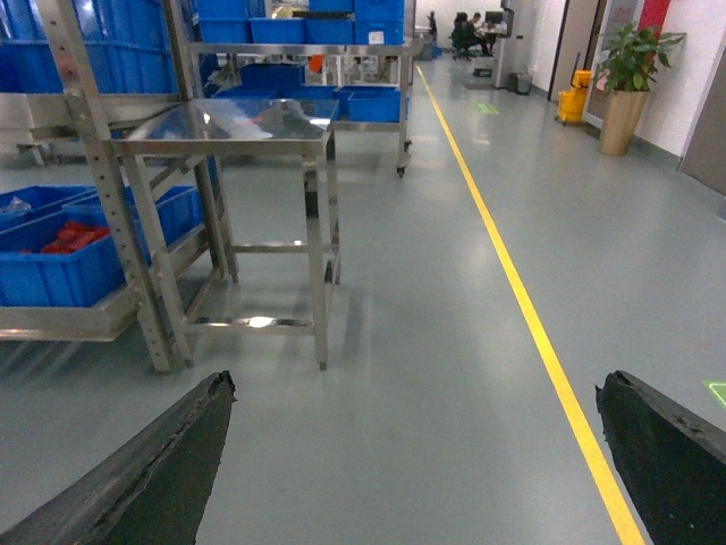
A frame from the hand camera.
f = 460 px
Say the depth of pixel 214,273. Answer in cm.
199
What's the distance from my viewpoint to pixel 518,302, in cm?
194
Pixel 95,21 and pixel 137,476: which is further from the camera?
pixel 95,21
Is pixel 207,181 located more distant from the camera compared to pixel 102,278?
yes
